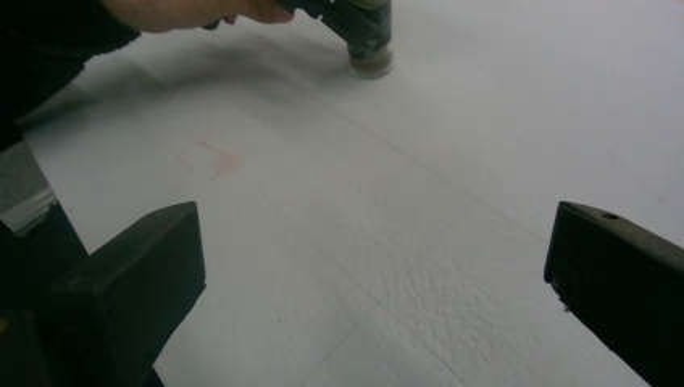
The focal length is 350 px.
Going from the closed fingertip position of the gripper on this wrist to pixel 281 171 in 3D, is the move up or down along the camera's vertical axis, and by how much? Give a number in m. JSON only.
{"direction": "up", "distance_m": 0.025}

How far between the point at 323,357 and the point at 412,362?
46 mm

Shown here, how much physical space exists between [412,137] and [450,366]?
0.155m

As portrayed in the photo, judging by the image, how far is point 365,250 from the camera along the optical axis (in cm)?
21.5

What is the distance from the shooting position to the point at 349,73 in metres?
0.311

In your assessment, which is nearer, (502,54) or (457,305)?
(457,305)

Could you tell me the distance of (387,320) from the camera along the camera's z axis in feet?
0.624

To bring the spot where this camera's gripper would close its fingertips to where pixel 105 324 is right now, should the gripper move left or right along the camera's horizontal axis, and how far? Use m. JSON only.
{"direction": "left", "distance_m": 0.047}

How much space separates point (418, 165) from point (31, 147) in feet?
1.083

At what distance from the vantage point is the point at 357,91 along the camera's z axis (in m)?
0.298

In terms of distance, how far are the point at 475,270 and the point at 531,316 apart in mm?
36

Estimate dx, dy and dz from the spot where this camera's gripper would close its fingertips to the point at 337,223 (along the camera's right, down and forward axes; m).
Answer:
(-0.011, 0.011, 0.115)

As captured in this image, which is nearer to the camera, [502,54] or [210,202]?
[210,202]

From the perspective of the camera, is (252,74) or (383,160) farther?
(252,74)

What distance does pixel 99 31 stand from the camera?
10.29 inches

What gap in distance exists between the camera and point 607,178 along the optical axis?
22.5cm

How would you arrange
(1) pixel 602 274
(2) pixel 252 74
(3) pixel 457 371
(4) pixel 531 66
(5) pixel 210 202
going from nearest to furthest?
(1) pixel 602 274, (3) pixel 457 371, (5) pixel 210 202, (4) pixel 531 66, (2) pixel 252 74

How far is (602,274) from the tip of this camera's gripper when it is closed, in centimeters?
6.1

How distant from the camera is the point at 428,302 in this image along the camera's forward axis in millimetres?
193

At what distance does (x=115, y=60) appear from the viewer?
36.7cm

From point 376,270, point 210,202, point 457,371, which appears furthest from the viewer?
point 210,202

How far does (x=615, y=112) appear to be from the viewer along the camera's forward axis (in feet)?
0.836

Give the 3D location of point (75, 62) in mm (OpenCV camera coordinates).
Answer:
(-213, -106, 279)

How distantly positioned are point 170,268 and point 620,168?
0.270 meters

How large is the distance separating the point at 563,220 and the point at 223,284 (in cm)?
18.6

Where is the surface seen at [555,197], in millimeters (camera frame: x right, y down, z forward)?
(137, 2, 221)

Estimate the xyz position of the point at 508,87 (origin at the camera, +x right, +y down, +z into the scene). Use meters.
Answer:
(0.135, -0.086, 0.280)
